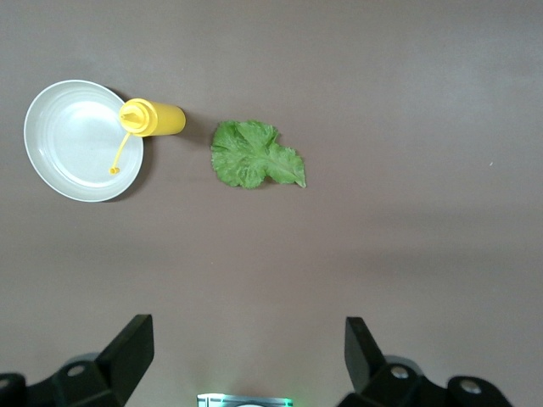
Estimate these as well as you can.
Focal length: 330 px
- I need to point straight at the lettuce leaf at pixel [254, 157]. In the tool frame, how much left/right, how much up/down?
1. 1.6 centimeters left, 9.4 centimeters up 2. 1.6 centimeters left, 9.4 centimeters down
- 1. 1.6 centimeters left, 9.4 centimeters up
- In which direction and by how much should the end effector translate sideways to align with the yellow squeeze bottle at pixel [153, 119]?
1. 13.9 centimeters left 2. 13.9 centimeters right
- 1. 13.9 centimeters left
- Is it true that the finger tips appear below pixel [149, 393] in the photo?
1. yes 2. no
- 2. no
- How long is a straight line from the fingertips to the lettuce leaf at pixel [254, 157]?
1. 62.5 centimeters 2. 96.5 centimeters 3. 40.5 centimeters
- 3. 40.5 centimeters
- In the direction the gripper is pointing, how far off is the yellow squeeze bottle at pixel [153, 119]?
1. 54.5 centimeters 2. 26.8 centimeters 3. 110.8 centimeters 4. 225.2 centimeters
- 2. 26.8 centimeters
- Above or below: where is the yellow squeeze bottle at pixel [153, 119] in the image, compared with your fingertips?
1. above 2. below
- 1. above
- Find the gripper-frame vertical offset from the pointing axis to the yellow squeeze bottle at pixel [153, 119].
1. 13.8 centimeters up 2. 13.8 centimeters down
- 1. 13.8 centimeters up
